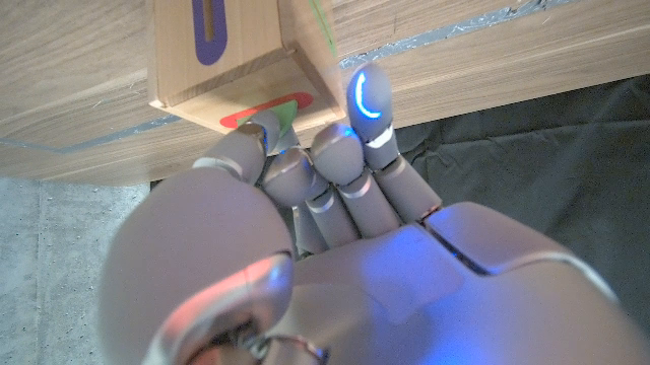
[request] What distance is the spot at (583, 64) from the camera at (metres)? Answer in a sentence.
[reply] The camera sees the spot at (583, 64) at a depth of 0.341 metres.
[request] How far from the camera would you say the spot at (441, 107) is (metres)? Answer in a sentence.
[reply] From the lens, the spot at (441, 107) is about 0.424 metres away.
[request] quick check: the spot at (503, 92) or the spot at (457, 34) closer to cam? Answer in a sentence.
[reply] Weighing the spot at (503, 92) against the spot at (457, 34) for camera distance, the nearer is the spot at (457, 34).
